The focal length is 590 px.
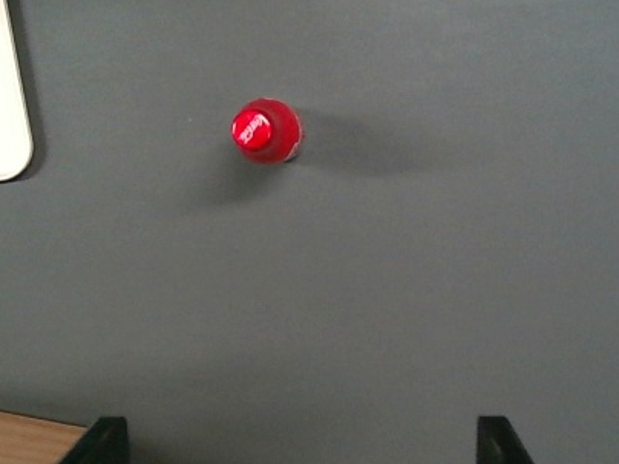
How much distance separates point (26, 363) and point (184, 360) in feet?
0.52

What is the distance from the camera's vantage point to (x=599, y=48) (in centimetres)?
53.5

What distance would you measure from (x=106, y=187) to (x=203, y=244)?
10.7cm

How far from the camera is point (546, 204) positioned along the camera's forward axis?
55.8 cm

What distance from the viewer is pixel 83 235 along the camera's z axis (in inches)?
22.87

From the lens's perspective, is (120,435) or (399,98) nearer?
(120,435)

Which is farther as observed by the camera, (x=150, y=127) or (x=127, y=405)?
(x=127, y=405)

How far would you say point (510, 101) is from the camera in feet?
1.79

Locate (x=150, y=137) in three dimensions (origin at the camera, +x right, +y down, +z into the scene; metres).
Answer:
(-0.150, -0.090, 0.565)

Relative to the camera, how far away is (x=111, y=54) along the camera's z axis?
21.87 inches

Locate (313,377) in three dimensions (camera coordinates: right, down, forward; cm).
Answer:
(0.4, 14.5, 59.0)

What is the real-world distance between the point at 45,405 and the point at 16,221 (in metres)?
0.19

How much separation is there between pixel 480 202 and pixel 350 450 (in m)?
0.28

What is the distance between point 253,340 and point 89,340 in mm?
163

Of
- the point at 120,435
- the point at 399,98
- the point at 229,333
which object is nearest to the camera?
the point at 120,435

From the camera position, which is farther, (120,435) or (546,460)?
(546,460)

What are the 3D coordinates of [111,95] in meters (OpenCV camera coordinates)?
(-0.186, -0.129, 0.561)

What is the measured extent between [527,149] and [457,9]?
0.480 ft

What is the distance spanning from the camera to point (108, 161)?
0.57 metres

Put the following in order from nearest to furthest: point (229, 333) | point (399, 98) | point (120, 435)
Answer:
1. point (120, 435)
2. point (399, 98)
3. point (229, 333)

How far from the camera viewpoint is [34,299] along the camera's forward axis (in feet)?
1.94

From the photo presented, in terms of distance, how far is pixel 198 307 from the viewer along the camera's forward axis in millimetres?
585

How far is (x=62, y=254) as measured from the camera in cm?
58.4
